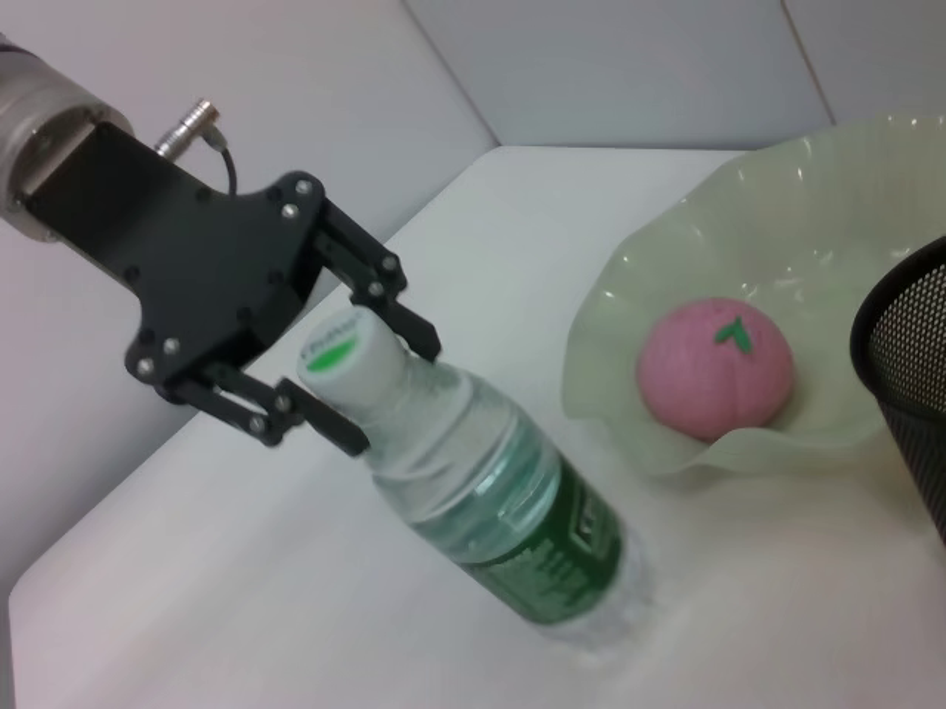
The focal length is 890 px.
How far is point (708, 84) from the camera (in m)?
0.59
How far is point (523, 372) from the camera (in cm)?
55.7
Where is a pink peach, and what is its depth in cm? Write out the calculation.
Pixel: (717, 368)
Opposite edges: (640, 393), (787, 344)
Apparent size = √((787 − 640)² + (393 − 344)²) = 155 px
True size ≈ 6.7 cm
Distance from the camera = focal length × true size ÷ apparent size = 890 × 6.7 ÷ 155 = 38.5 cm
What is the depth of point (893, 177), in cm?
42.7
